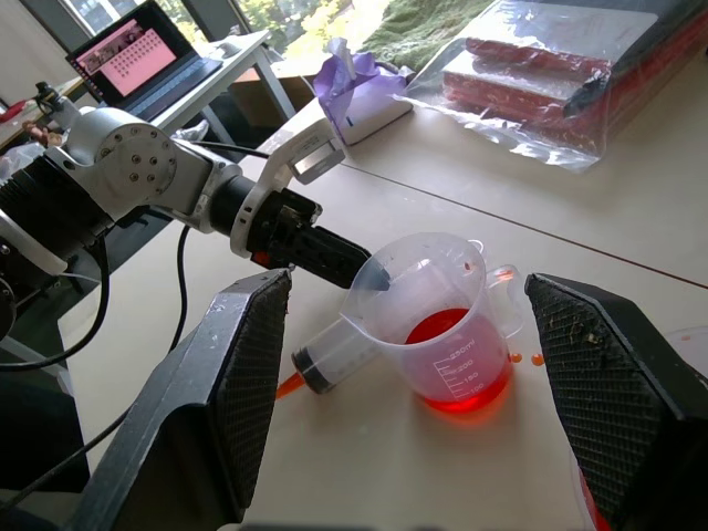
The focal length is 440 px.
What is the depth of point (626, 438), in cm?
6.5
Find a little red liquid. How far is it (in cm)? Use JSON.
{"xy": [440, 321], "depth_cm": 27.2}
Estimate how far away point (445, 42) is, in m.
0.542
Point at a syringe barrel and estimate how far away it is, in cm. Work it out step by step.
Location: (340, 349)
Edge pixels: (319, 335), (348, 375)
Size in the image = sqrt((348 - 319)^2 + (375 - 335)^2) = 49 px
Actual size: about 3.5 cm
Depth = focal length * actual size / size in the image = 440 * 3.5 / 49 = 31.4 cm
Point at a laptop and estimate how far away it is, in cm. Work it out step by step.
Location: (138, 65)
Edge pixels: (96, 97), (180, 34)
Size in the image = sqrt((180 - 96)^2 + (97 - 34)^2) = 105 px
Actual size: about 33.5 cm
Depth = focal length * actual size / size in the image = 440 * 33.5 / 105 = 140.4 cm
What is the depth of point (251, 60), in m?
1.336
